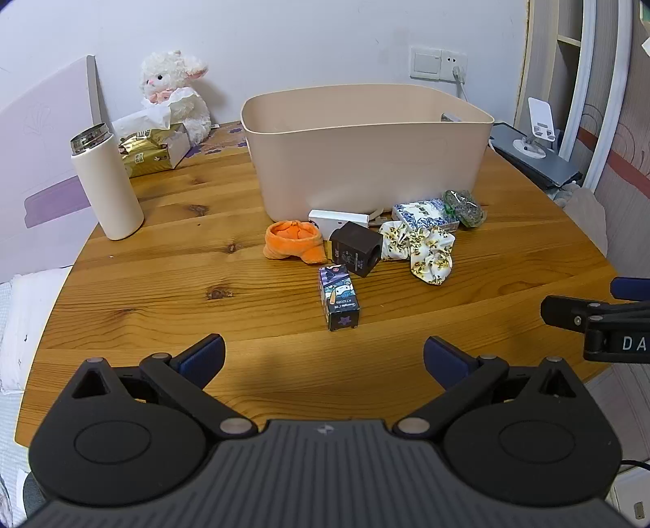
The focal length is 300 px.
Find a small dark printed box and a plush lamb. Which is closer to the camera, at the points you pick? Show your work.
Small dark printed box: pixel (337, 294), depth ~ 23.8 cm
Plush lamb: pixel (170, 72), depth ~ 46.2 cm
Compare the depths: 23.8 < 46.2
Closer: small dark printed box
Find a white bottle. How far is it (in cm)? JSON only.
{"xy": [102, 175], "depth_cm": 27.9}
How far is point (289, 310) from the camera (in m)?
0.26
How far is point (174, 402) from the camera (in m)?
0.07
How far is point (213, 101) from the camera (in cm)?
61.9
